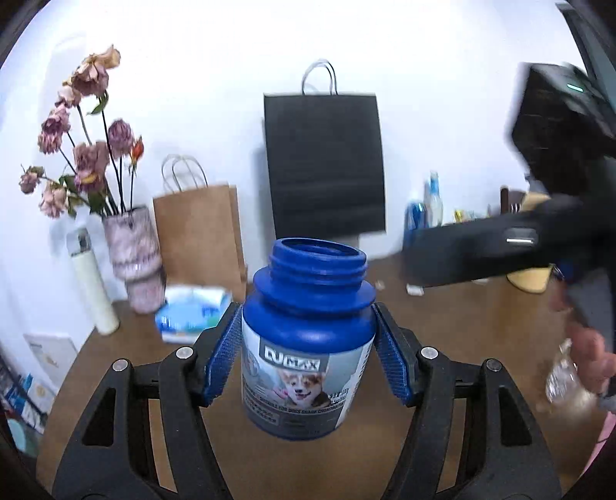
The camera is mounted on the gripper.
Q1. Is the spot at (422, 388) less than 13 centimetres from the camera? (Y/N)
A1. Y

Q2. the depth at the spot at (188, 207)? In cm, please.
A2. 47 centimetres

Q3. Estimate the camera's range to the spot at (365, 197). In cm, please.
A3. 50 centimetres

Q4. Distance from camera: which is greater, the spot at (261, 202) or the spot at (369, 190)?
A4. the spot at (261, 202)

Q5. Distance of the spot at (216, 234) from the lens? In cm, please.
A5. 48 centimetres

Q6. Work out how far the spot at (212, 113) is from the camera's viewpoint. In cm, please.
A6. 46 centimetres

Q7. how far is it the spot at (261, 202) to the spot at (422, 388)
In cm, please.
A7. 55 centimetres

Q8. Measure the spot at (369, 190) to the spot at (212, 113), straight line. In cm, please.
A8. 41 centimetres

